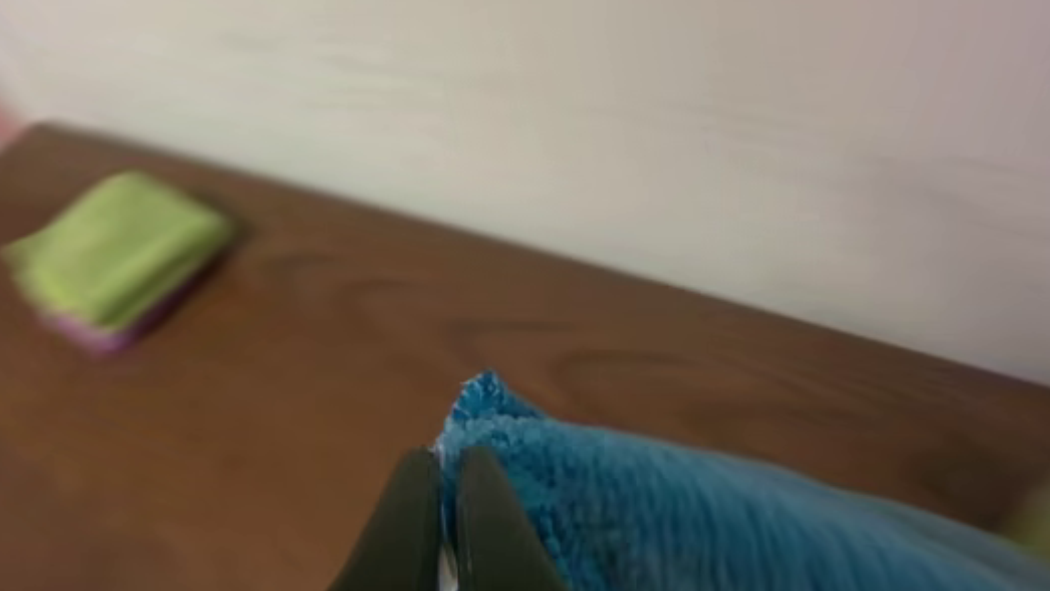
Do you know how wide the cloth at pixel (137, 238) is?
Around 16.6 centimeters across.
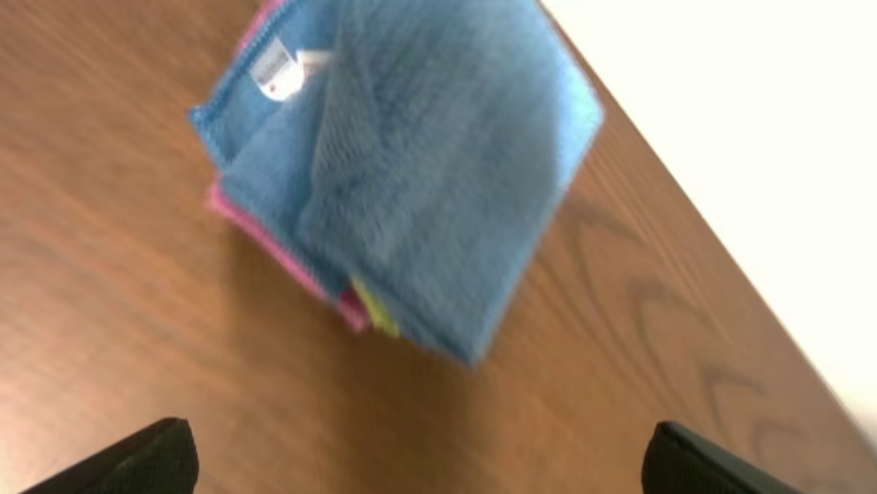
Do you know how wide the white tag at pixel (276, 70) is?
Around 1.6 centimeters across.
